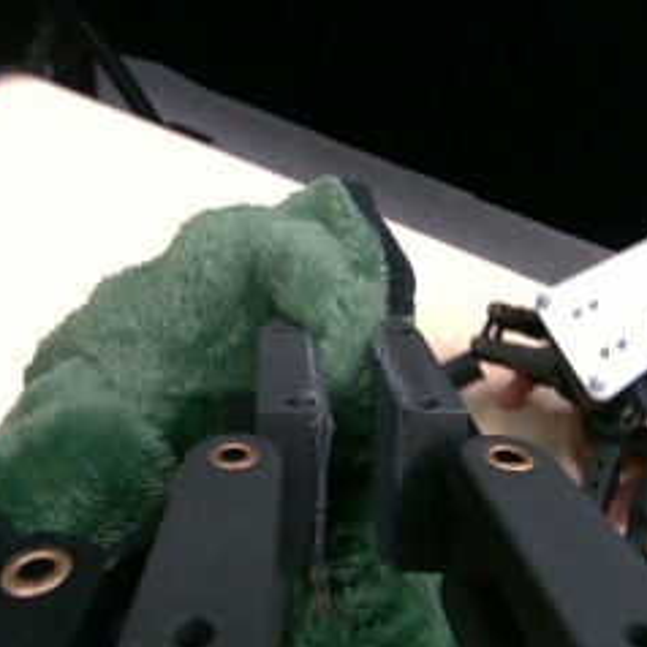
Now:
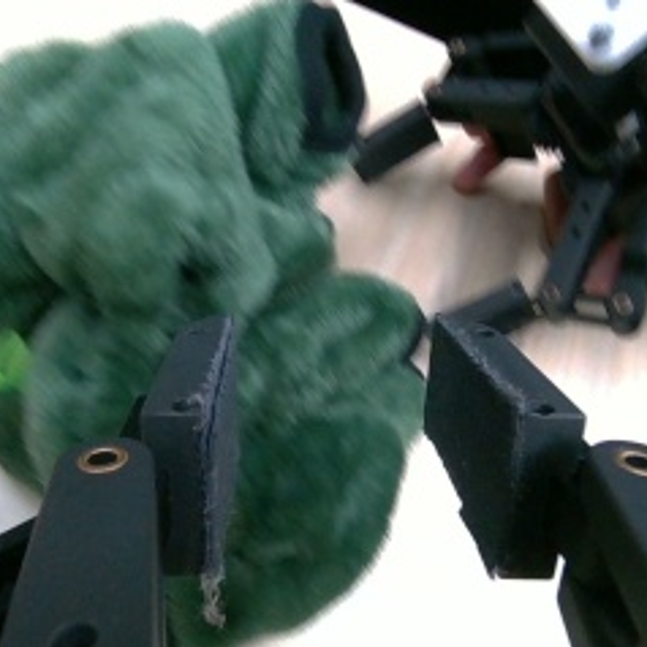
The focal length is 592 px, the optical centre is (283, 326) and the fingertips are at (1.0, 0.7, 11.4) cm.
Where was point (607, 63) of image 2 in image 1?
[602, 397]
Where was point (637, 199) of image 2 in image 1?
[638, 473]
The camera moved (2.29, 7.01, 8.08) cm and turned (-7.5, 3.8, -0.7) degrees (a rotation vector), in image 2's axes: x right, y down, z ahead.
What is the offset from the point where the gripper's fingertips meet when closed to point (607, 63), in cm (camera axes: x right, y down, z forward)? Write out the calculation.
In image 1: (602, 397)
Lens distortion: small
Corrected for the turn = (602, 397) rotated by (7.5, -3.8, 0.7) degrees = (551, 322)
Parallax in y = 322 - 63 = 259 px
Pixels from centre = 322 - 326 = -4 px
Depth = (focal length * move down - pixels from centre * move ahead) / parallax = (592 * 7.01 - (-4) * 8.08) / 259 = (4149.92 - (-32.32)) / 259 = 4182.24 / 259 = 16.1 cm
Right of the camera = (x - centre x) * depth / focal length = (607 - 283) * 16.1 / 592 = 8.8 cm
Down from the camera = (y - centre y) * depth / focal length = (63 - 326) * 16.1 / 592 = -7.2 cm
From the fingertips = (right, down, depth) - fingertips = (8.8, -7.2, 16.1) - (1.0, 0.7, 11.4) = (7.8, -7.9, 4.7) cm
Between the fingers? no
